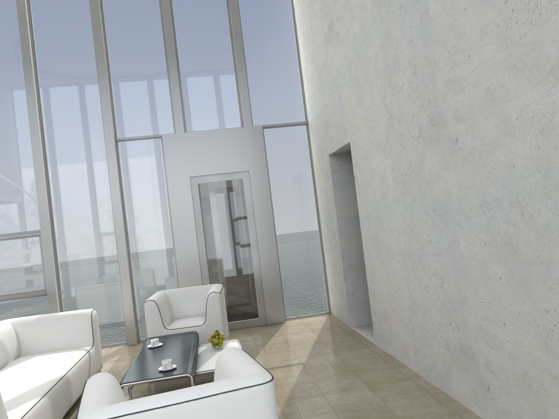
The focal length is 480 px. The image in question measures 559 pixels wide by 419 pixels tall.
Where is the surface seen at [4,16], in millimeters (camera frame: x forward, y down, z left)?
(6326, -2522, 3592)

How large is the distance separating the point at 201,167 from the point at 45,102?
2.20m

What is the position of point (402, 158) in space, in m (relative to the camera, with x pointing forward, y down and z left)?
(3.75, -0.40, -0.95)

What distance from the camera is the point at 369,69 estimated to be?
4.23 meters

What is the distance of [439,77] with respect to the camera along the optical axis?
10.00 ft

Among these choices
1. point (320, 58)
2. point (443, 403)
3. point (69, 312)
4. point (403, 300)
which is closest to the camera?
point (443, 403)

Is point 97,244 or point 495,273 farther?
point 97,244

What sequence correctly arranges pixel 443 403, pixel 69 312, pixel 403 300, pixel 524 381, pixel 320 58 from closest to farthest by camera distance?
1. pixel 524 381
2. pixel 443 403
3. pixel 403 300
4. pixel 69 312
5. pixel 320 58

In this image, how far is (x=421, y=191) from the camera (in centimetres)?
350

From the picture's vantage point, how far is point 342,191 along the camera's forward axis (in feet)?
19.4

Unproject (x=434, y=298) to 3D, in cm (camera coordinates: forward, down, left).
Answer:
(349, 64, -111)

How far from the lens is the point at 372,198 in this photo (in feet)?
14.9

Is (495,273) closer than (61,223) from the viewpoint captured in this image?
Yes

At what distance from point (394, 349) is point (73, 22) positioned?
572 cm

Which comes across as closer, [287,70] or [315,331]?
[315,331]

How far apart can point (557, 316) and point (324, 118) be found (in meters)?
4.07

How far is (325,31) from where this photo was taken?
5457 mm

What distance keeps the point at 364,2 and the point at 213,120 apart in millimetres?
3043

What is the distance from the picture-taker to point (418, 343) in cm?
386

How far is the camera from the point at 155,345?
4.29 metres

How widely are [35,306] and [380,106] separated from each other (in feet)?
16.4

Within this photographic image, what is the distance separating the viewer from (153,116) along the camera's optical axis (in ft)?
21.5

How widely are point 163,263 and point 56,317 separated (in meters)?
1.82
